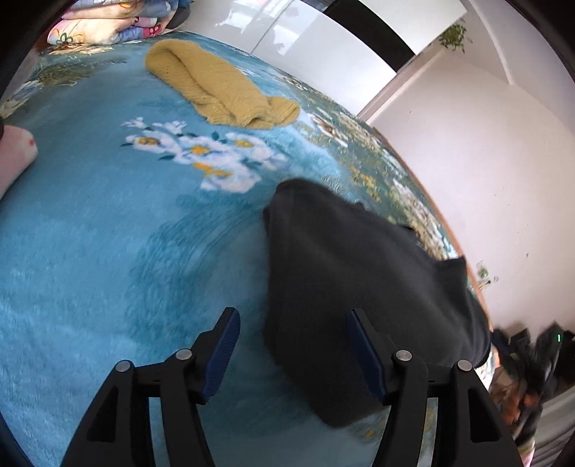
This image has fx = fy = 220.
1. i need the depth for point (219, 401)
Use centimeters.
Roughly 10.2 centimeters
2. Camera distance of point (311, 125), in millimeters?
Roughly 495 millimeters
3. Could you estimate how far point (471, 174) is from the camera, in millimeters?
Roughly 1569 millimeters
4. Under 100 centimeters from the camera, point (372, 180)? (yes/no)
Yes
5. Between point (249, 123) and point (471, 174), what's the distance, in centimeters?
Roughly 235.3 centimeters
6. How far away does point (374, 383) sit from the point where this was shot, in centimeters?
Roughly 6.8 centimeters
